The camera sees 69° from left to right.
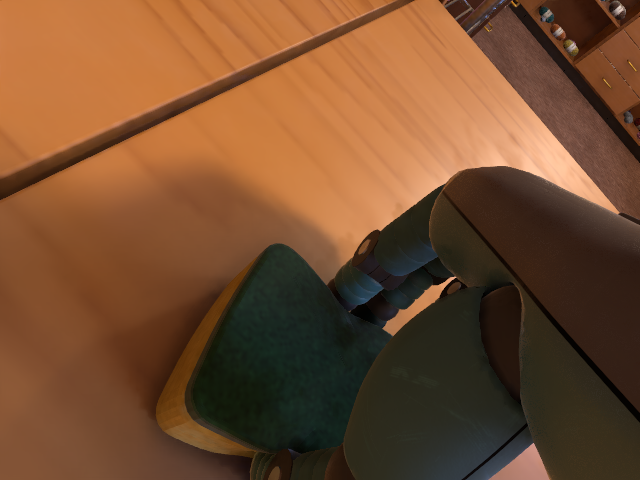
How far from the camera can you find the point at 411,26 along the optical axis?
403 millimetres

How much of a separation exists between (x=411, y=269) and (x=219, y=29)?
0.18 m

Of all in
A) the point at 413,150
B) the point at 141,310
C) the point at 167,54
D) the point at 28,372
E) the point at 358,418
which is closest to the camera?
the point at 358,418

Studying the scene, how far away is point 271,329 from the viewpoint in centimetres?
14.3

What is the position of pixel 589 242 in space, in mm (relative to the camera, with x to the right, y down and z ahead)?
(42, 0, 73)

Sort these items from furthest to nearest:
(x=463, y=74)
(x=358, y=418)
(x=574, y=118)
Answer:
(x=574, y=118) > (x=463, y=74) > (x=358, y=418)

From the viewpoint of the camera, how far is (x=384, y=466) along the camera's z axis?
0.09 meters

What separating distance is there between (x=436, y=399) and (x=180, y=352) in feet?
0.34

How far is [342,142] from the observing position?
266 millimetres

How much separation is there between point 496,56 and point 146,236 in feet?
10.05

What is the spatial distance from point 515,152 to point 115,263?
1.171 ft

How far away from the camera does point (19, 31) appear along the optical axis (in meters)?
0.18

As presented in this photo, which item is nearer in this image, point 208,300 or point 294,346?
point 294,346

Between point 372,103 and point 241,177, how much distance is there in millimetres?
133

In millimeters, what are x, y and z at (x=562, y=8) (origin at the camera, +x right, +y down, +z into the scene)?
(1907, -1821, 3691)

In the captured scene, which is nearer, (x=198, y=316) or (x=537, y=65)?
(x=198, y=316)

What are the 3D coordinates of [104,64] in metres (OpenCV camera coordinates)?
(-0.090, -0.073, 0.196)

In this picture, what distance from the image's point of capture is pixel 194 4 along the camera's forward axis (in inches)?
9.81

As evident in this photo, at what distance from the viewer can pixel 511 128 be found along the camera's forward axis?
430 millimetres

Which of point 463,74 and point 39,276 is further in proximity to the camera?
point 463,74

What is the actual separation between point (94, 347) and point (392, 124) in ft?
0.75

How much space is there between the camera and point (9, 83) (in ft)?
0.55

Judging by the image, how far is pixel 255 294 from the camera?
0.15 m
